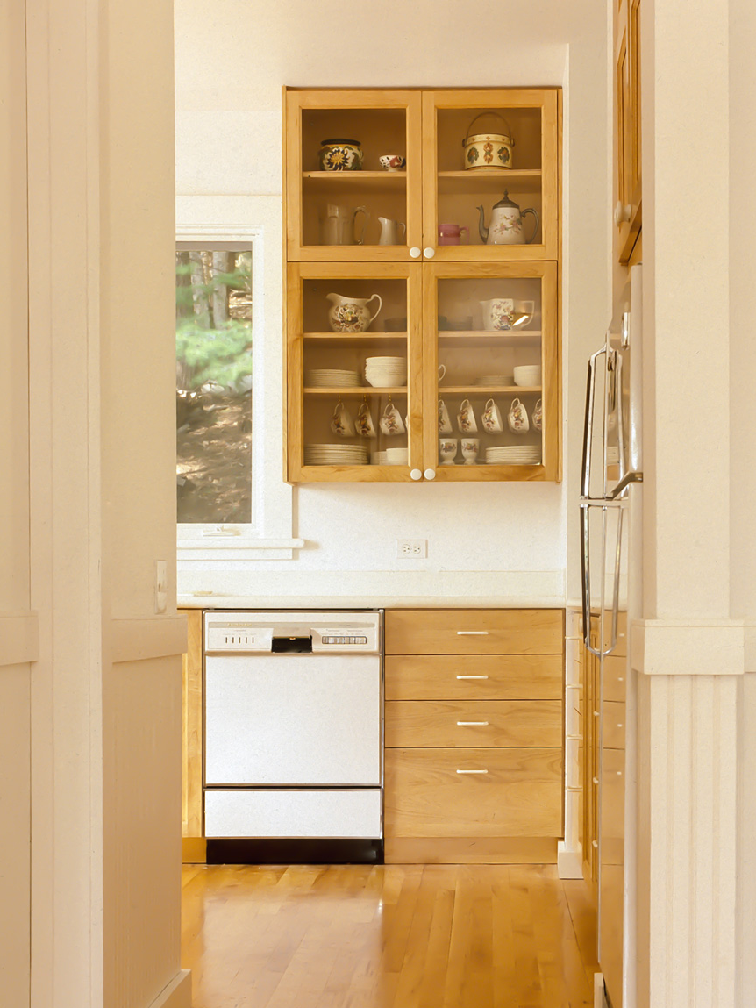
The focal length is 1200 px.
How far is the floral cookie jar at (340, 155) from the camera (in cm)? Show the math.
Edges: (318, 155), (361, 155)
Real span ≈ 15.8 cm
Apparent span = 361 − 318 = 43 px
Distance from the camera = focal length × real span / apparent span = 1200 × 15.8 / 43 = 440.9 cm
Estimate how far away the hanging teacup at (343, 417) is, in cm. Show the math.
Edges: (338, 401), (348, 437)
Real span ≈ 14.2 cm
Apparent span = √((348 − 338)² + (437 − 401)²) = 37 px
Distance from the camera = focal length × real span / apparent span = 1200 × 14.2 / 37 = 460.5 cm
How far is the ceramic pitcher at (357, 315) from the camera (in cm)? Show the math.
Edges: (328, 311), (380, 311)
Real span ≈ 19.3 cm
Apparent span = 380 − 328 = 52 px
Distance from the camera = focal length × real span / apparent span = 1200 × 19.3 / 52 = 445.4 cm
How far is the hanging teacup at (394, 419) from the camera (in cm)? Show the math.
Edges: (391, 398), (391, 436)
Real span ≈ 14.1 cm
Apparent span = 436 − 398 = 38 px
Distance from the camera = focal length × real span / apparent span = 1200 × 14.1 / 38 = 445.3 cm
